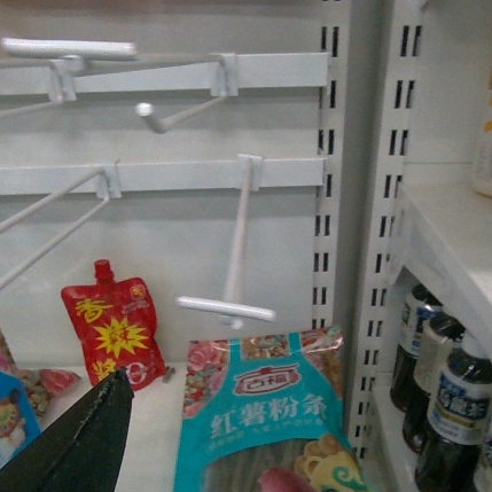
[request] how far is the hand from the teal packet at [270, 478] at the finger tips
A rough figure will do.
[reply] about 34 cm
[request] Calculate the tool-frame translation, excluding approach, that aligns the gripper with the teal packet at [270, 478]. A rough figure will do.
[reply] 1 cm left, then 28 cm down
